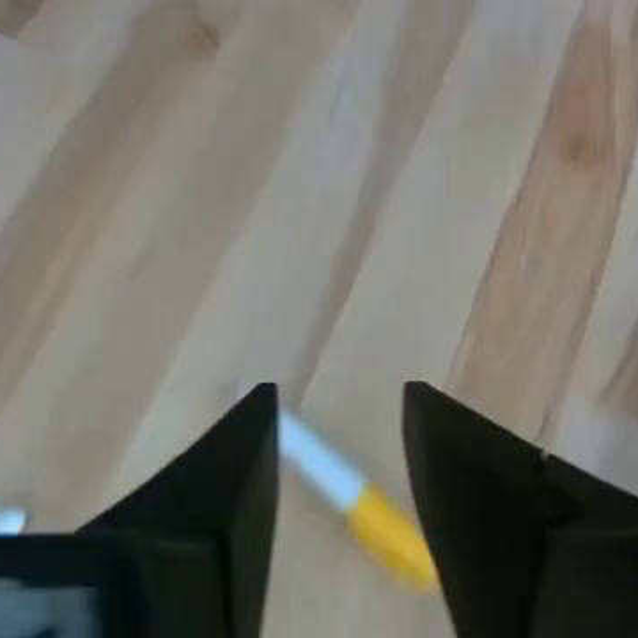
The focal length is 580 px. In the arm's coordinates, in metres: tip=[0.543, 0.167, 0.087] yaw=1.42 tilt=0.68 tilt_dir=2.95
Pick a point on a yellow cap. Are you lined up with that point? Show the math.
Yellow cap: at (358, 511)
Spot straight below the gripper: (321, 454)
Offset right in the image ~ 0.012 m
Offset up in the image ~ -0.016 m
Image right, in the arm's axes = (cos(yaw), sin(yaw)) = (cos(1.42), sin(1.42)) = (0.150, 0.989)
Image up, in the arm's axes = (-sin(yaw), cos(yaw)) = (-0.989, 0.150)
Move = offset right * image right + offset up * image up = 0.012 * (0.150, 0.989) + (-0.016) * (-0.989, 0.150) = (0.018, 0.009) m
Goal = tip + move = (0.543, 0.167) + (0.018, 0.009) = (0.561, 0.176) m
Length of the move = sqrt(0.018**2 + 0.009**2) = 0.02012 m
Lined up (within 0.02 m)? 0.02012 >= 0.02, so no
